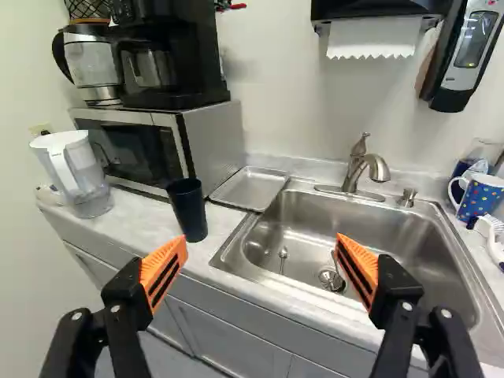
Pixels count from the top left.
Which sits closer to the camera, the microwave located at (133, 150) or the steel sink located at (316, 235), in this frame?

The microwave.

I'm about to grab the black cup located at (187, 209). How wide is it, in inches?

3.0 in.

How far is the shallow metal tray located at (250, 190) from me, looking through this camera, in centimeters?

78.0 cm.

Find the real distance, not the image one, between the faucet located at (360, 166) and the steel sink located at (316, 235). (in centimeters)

33.7 cm.

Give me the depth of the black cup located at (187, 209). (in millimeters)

475 mm.

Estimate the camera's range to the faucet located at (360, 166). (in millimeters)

622 mm.

